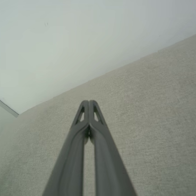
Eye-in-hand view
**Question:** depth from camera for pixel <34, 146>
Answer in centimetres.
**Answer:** Maybe 37.2 centimetres.

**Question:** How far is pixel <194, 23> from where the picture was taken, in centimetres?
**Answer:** Maybe 50.4 centimetres.

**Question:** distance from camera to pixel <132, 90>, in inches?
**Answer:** 13.0 inches from the camera.

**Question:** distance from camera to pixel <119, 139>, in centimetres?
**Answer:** Close to 25.0 centimetres.

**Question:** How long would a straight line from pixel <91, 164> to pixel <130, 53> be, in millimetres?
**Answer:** It's about 503 millimetres.

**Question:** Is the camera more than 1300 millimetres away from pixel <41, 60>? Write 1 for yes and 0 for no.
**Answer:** 0

